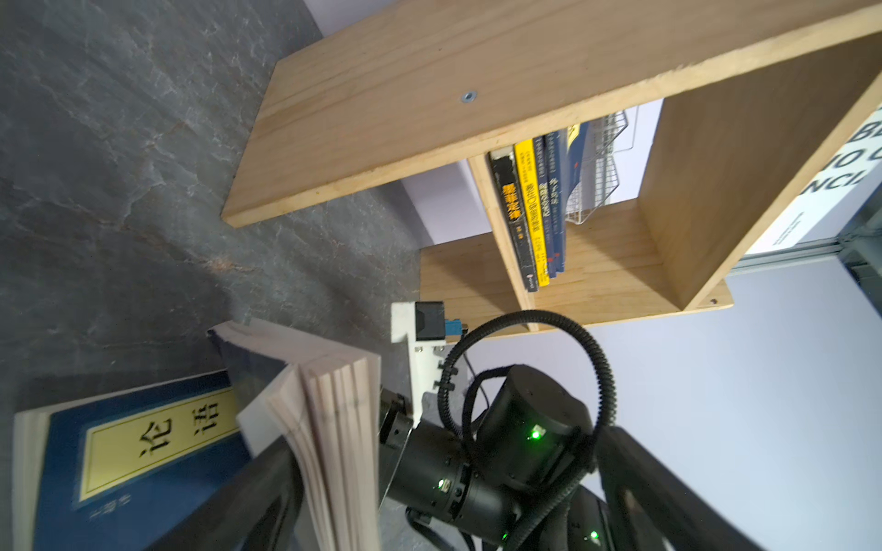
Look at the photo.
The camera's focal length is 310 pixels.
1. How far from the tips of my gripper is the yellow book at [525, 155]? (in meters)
0.171m
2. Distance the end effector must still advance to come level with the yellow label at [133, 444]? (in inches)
1.9in
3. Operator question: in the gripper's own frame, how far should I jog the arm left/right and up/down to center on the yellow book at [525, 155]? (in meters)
0.054m right, then 0.060m up
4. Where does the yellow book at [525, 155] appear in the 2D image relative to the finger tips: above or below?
above
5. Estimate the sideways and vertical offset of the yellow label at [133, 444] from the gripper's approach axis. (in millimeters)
165mm left, then 62mm down
